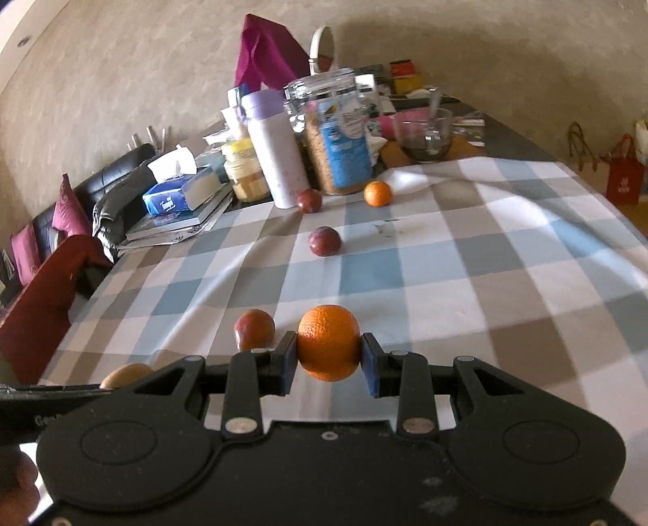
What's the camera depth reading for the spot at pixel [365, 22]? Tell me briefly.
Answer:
About 1096 mm.
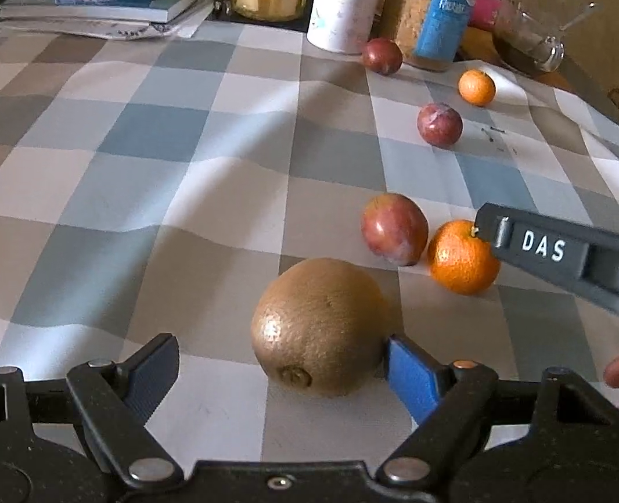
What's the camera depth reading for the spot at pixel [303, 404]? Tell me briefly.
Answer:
About 173 mm.
